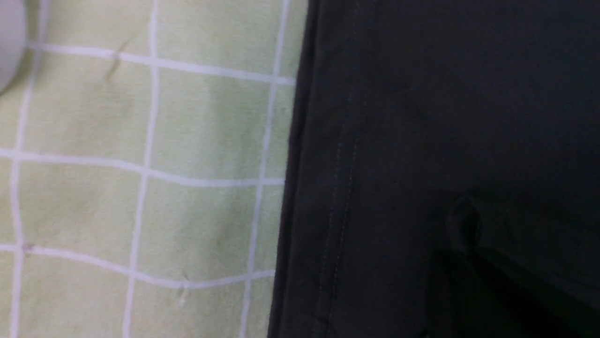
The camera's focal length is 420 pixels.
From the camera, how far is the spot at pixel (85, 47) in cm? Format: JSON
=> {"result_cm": 14.6}
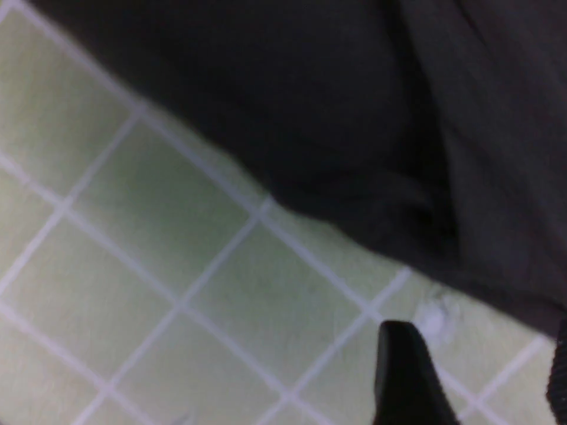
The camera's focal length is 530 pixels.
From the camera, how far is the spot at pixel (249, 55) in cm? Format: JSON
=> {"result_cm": 15.8}
